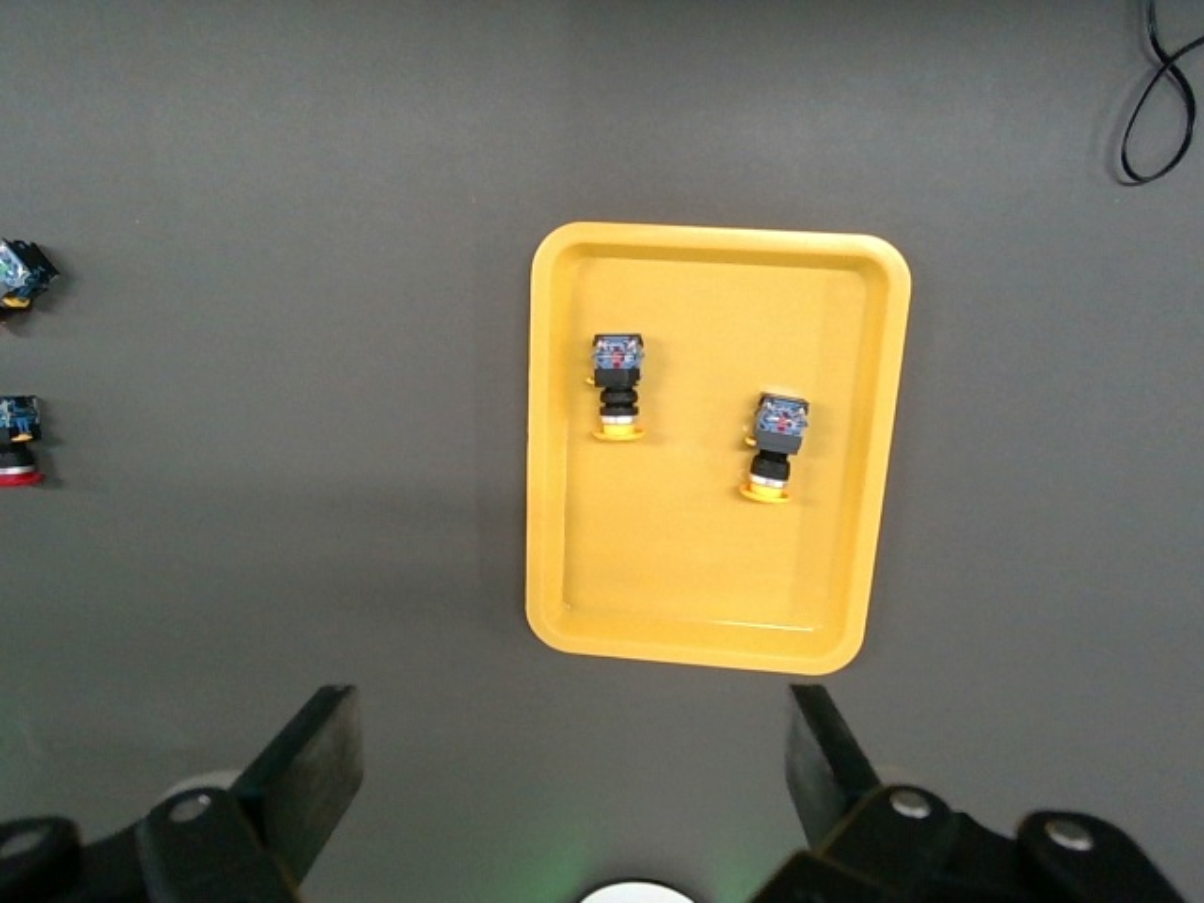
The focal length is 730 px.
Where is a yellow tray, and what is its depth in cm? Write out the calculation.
Position in the image: (653, 563)
Edge pixels: (702, 662), (724, 230)
Span in the image = sqrt((724 - 702)**2 + (662 - 230)**2) = 433 px
Physical span ~ 32.9 cm
Depth = focal length * physical span / span in the image = 730 * 32.9 / 433 = 55.5 cm
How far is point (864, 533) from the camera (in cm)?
54.1
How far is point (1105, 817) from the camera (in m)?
0.597
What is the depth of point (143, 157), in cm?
56.1
